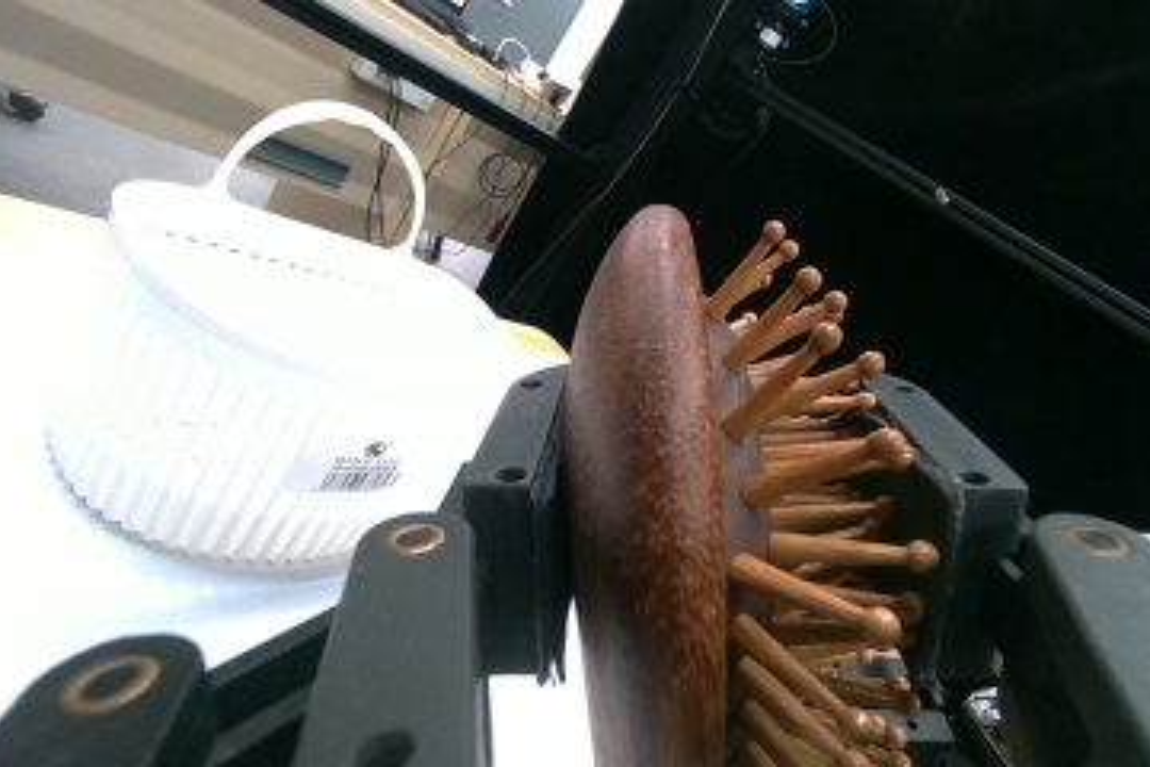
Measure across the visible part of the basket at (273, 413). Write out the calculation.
Actual size ≈ 16.8 cm
Edge pixels: (59, 462), (429, 267)
Size in pixels = √((429 − 59)² + (462 − 267)²) = 418 px
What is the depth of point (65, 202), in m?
1.48
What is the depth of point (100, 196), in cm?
157.2
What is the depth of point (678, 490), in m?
0.07
